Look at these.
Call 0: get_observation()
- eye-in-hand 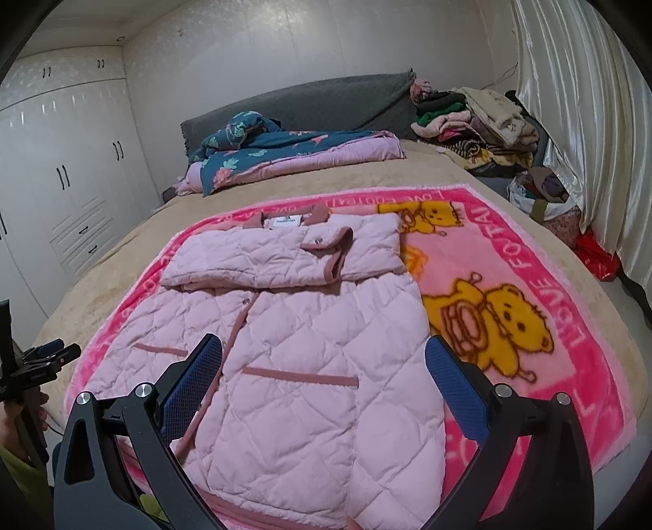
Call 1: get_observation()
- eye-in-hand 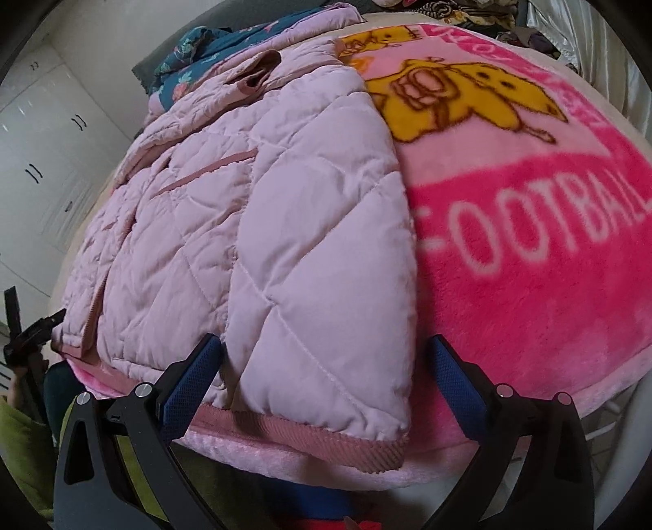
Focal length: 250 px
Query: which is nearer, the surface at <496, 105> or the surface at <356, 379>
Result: surface at <356, 379>
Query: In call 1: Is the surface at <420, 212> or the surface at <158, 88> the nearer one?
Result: surface at <420, 212>
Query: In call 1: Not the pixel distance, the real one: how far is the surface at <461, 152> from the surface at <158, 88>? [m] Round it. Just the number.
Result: 2.0
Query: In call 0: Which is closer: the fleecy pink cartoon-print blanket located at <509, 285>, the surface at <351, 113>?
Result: fleecy pink cartoon-print blanket located at <509, 285>
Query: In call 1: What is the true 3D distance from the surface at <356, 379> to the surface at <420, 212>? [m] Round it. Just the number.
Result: 0.1
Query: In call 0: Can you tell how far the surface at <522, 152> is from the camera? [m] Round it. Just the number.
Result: 1.2
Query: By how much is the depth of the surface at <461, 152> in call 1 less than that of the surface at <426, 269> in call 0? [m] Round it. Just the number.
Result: 0.3
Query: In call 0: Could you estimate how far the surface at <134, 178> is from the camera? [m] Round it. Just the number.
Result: 2.1
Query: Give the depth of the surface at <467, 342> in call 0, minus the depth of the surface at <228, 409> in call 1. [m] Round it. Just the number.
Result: 0.2
